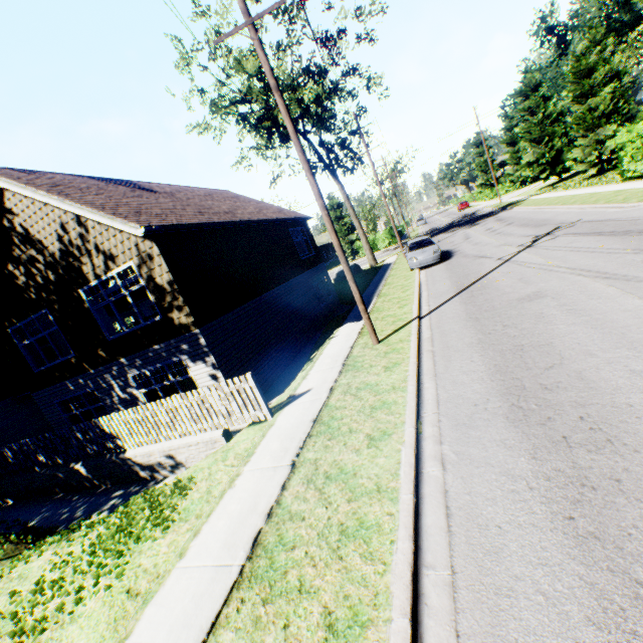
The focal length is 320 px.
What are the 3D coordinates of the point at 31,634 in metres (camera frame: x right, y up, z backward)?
(-4.01, -4.33, -4.45)

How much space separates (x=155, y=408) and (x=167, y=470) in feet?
6.72

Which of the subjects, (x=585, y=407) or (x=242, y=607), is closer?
(x=242, y=607)

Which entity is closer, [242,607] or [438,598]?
[438,598]

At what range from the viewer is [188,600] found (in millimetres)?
3830

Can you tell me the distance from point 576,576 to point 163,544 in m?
5.45

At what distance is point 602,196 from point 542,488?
20901 millimetres

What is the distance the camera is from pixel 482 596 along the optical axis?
280 centimetres

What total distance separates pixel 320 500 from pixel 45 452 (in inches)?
466

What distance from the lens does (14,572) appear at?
247 inches

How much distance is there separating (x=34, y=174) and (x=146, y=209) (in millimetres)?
4631

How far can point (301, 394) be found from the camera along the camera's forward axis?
835 centimetres

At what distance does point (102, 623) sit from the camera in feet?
13.6

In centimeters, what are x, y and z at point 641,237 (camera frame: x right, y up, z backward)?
(935, 245, -939)

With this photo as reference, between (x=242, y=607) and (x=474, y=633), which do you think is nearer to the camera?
(x=474, y=633)

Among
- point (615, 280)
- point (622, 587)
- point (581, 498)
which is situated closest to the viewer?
point (622, 587)

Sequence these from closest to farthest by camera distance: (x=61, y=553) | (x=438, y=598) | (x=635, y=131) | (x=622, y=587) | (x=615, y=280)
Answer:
(x=622, y=587) < (x=438, y=598) < (x=61, y=553) < (x=615, y=280) < (x=635, y=131)

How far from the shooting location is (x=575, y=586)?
2.61 metres

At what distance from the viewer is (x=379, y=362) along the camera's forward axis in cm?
828

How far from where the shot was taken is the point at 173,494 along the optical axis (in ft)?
21.0

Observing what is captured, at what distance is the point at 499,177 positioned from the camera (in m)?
60.3

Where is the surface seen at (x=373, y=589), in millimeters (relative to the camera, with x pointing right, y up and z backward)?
(499, -2581, -3100)

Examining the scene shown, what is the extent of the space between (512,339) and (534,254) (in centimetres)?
741
